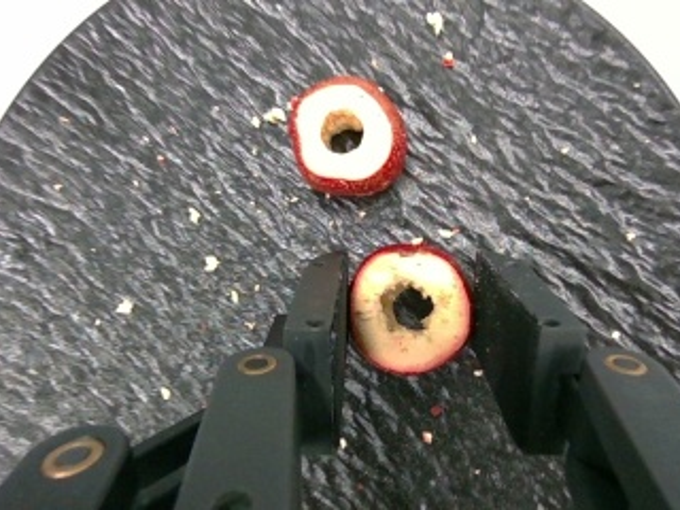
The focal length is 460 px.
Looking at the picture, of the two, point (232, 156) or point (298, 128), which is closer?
point (298, 128)

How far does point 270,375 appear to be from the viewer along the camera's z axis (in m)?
0.066

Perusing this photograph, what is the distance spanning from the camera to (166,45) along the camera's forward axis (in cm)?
13.5

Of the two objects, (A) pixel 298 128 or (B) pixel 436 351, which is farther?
(A) pixel 298 128

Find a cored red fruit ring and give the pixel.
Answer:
(432, 336)

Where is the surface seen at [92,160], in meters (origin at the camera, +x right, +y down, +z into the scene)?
(-0.072, -0.028, 0.139)

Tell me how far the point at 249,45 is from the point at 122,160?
0.050 meters

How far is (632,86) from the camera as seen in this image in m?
0.108

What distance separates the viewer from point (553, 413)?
0.070 metres

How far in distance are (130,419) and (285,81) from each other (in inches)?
4.20

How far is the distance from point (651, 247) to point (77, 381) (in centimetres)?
16.0

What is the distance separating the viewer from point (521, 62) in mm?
116

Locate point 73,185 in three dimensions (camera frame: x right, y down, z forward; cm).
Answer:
(-7.8, -2.0, 14.0)

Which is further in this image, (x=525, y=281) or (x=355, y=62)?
(x=355, y=62)

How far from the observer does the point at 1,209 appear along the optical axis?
13.8cm

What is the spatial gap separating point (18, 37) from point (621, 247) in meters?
0.203

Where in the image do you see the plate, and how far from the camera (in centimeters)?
[113, 213], 14.0 centimeters

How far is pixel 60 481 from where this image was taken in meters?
0.051

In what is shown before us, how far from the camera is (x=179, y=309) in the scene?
13.8cm
